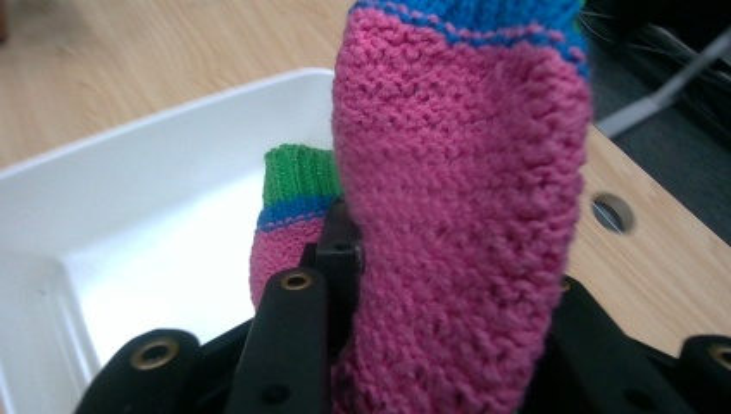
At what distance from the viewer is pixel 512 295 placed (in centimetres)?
6.0

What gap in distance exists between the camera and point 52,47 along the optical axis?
14.99 inches

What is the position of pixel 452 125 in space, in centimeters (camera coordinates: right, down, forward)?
(1.7, -1.6, 7.4)

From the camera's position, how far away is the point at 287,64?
42.6 centimetres

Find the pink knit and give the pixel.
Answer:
[457,214]

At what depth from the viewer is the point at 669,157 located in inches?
49.07

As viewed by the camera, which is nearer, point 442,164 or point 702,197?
point 442,164

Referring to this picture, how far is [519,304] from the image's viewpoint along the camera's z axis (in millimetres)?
60

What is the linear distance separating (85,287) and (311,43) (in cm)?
34.0

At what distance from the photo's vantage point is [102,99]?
362mm

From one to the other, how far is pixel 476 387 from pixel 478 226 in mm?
27

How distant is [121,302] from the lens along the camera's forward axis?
10.84 inches

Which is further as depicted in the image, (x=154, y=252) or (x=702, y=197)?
(x=702, y=197)

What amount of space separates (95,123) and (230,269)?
200 mm

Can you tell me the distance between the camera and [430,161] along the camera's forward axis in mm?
75

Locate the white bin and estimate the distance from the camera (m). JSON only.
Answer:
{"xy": [130, 214], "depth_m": 0.292}

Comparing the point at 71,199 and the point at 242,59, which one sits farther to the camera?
the point at 242,59

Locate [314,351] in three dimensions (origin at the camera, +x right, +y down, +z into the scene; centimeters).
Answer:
(-0.8, 2.2, 5.7)

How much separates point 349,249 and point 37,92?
0.426 m
